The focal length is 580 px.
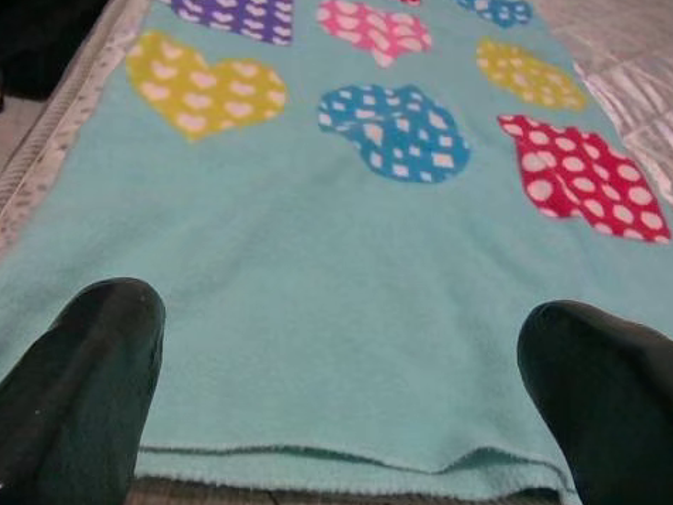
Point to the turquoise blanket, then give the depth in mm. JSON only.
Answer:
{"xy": [323, 269], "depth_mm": 334}

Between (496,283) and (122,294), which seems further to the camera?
(496,283)

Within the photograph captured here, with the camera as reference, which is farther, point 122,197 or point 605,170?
point 605,170

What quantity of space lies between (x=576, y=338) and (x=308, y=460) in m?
0.184

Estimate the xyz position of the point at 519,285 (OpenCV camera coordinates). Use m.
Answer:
(0.120, 0.022, 0.380)

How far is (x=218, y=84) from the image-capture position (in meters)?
0.442

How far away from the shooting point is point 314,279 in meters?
0.327

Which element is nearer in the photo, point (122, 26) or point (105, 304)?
point (105, 304)

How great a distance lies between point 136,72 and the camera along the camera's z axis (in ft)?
1.370

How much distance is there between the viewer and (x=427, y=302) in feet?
1.120

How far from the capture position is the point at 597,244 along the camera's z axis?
44.6 cm

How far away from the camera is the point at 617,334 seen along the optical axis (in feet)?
0.270

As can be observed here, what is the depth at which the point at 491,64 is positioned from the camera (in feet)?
2.056

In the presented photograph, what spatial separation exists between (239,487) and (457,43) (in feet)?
1.786

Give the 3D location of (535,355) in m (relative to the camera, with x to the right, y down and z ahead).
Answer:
(0.035, 0.018, 0.101)

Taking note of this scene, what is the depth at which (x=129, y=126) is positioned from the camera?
0.373 metres

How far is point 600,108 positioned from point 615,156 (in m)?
0.106

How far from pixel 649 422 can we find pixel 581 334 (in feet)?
0.064
